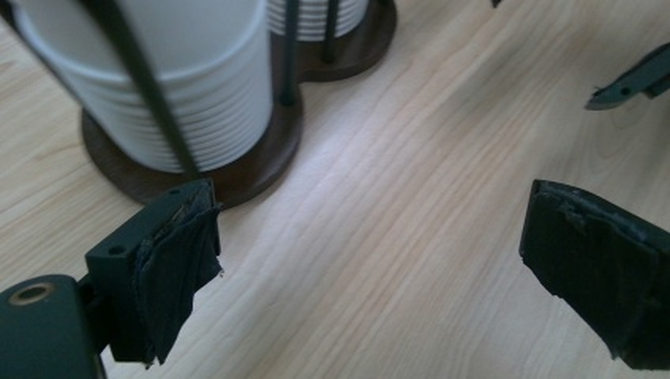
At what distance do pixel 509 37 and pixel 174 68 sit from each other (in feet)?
0.766

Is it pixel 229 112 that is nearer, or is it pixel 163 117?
pixel 163 117

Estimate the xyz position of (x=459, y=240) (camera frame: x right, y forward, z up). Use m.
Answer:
(0.063, 0.175, -0.026)

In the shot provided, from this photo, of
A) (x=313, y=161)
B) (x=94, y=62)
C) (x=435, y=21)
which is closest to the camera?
(x=94, y=62)

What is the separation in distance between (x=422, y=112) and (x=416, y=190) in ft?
0.169

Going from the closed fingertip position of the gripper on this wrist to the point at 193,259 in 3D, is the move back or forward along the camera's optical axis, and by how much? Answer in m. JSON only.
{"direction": "back", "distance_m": 0.030}

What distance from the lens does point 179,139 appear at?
10.9 centimetres

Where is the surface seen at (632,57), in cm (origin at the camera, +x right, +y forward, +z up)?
(21.9, 25.1, 9.7)

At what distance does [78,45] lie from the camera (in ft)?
0.302

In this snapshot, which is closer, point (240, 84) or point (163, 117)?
point (163, 117)

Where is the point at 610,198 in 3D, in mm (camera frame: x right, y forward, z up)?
(161, 199, -5)

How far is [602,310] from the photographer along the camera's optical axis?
0.235ft

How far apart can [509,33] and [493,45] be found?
19mm

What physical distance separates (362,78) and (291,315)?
0.140 m

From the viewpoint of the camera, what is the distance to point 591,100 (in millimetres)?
143

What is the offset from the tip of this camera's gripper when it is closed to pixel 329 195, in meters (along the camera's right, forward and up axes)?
(-0.013, 0.063, -0.001)

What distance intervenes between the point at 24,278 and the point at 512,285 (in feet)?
0.718

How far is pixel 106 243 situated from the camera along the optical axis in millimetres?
63

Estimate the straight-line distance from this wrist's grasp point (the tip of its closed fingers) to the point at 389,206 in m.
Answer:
0.068

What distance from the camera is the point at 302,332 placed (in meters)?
0.148

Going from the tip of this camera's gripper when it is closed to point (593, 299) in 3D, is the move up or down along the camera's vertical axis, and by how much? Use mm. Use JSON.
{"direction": "down", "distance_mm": 22}

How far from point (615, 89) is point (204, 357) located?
0.656 ft

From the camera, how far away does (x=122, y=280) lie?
2.37 inches

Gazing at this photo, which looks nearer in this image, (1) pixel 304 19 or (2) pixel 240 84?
(2) pixel 240 84

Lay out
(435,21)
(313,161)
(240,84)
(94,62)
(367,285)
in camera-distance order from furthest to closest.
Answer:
(435,21)
(313,161)
(367,285)
(240,84)
(94,62)

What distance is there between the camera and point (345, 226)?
170 mm

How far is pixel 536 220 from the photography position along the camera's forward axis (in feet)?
0.276
